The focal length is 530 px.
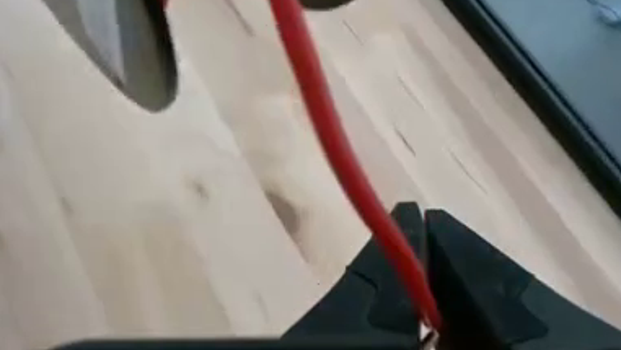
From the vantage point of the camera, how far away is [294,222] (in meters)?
0.273

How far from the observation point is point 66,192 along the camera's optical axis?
247 millimetres

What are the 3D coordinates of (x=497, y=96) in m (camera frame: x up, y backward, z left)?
(0.058, -0.379, -0.141)

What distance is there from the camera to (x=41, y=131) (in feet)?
0.846

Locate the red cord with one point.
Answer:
[315, 87]

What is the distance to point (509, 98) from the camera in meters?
0.383

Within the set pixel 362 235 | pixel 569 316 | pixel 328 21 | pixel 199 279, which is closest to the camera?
pixel 569 316

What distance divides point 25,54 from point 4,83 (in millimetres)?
21

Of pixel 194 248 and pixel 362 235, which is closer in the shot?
pixel 194 248

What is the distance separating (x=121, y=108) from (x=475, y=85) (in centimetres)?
24.1

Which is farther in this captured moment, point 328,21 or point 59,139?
point 328,21

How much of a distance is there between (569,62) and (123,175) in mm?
1960

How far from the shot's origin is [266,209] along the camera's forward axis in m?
0.272

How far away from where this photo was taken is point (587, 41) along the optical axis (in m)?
1.975

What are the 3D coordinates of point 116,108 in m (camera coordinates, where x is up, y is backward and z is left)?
(0.034, -0.276, 0.096)

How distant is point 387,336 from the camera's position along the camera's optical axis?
59mm

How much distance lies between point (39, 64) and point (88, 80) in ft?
0.077

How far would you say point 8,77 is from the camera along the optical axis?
10.52 inches
